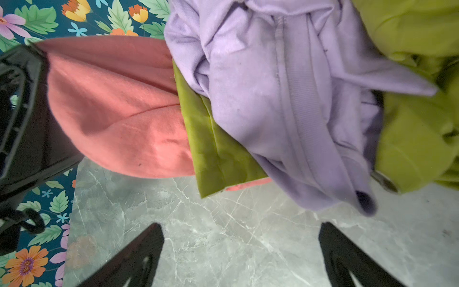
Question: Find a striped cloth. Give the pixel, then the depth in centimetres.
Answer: No striped cloth in view

